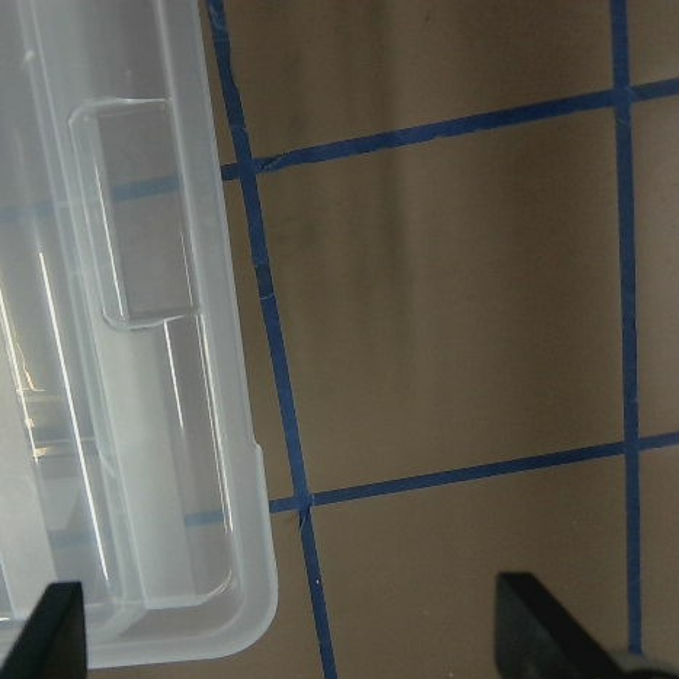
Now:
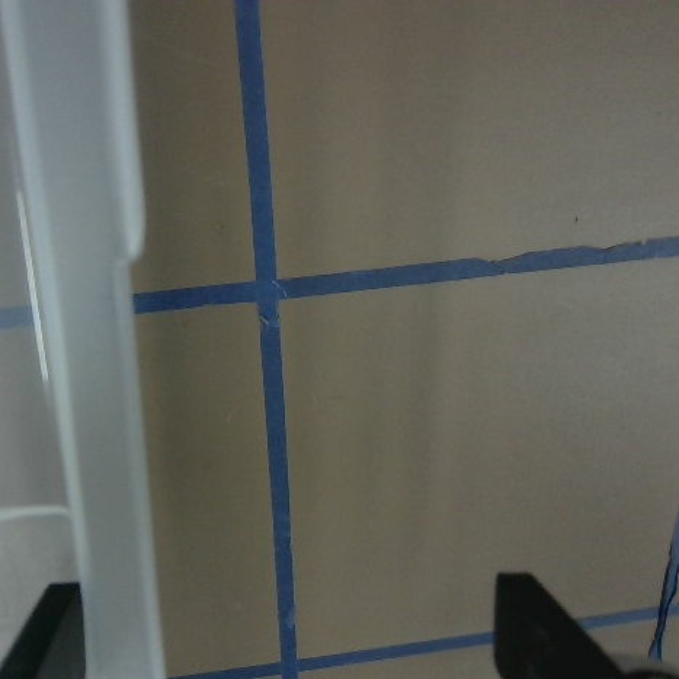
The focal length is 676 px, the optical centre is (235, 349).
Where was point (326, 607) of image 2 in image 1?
[664, 385]
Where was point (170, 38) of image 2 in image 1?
out of view
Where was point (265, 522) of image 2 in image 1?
[615, 303]
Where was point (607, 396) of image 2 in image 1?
out of view
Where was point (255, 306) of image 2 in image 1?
[613, 109]
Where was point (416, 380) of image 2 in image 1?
out of view
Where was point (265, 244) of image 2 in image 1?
[622, 58]
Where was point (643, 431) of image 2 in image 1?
out of view
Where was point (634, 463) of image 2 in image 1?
out of view
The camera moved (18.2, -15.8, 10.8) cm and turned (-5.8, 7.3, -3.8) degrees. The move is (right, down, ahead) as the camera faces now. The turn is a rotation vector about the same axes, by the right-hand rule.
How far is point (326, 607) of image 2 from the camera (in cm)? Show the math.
Match in image 1: (664, 385)
Lens distortion: small
Without the rotation = (664, 385) rotated by (5.8, -7.3, 3.8) degrees = (550, 340)
Parallax in y = 340 - 607 = -267 px
Pixels from centre = 340 - 349 = -9 px
Depth = (focal length * move down - pixels from centre * move ahead) / parallax = (676 * (-15.8) - (-9) * 10.8) / (-267) = (-10680.8 - (-97.2)) / (-267) = -10583.6 / (-267) = 39.6 cm
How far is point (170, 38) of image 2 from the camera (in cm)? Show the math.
Match in image 1: out of view, so can't triangulate
Depth: about 27.4 cm
